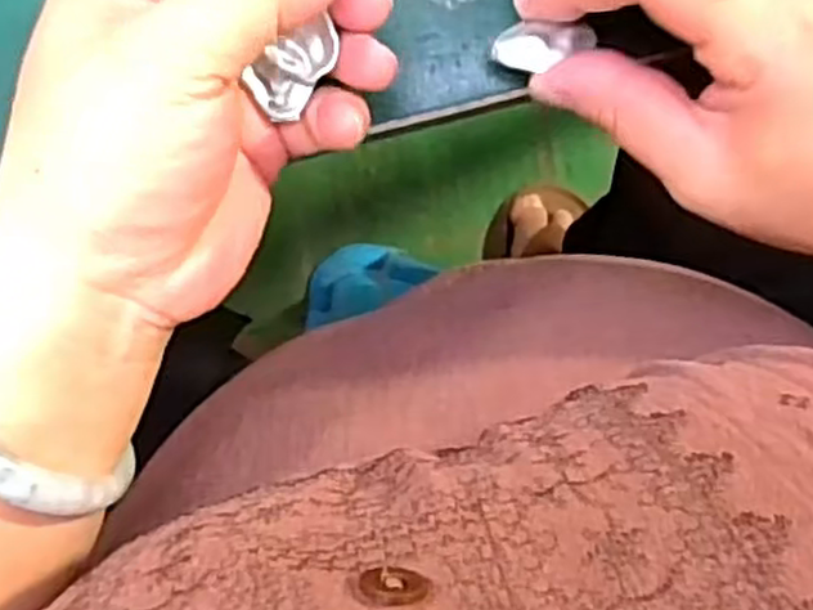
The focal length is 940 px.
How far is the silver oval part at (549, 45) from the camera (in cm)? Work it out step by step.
Opposite edges: (492, 46), (596, 47)
True size ≈ 2.9 cm
Apparent size = √((596 − 492)² + (47 − 46)²) = 104 px
Depth = focal length × true size / apparent size = 940 × 2.9 / 104 = 26.2 cm
